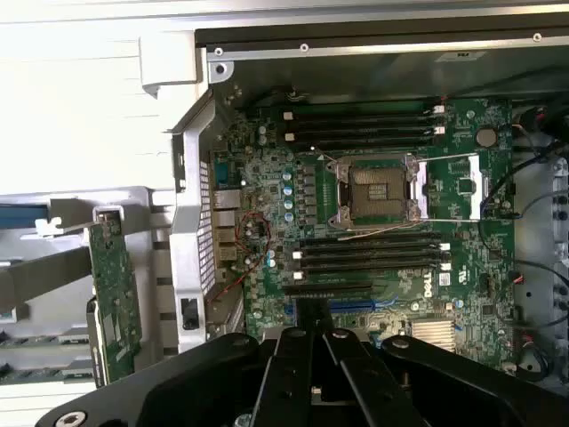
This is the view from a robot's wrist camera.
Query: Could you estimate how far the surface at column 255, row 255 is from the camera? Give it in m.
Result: 0.362
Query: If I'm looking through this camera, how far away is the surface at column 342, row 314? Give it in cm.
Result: 36.8
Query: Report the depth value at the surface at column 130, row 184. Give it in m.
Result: 0.378
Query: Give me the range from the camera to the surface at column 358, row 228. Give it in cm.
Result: 36.0
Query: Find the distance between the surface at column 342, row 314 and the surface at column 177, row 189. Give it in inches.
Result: 9.0
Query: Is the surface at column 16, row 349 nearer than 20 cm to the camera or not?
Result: No.
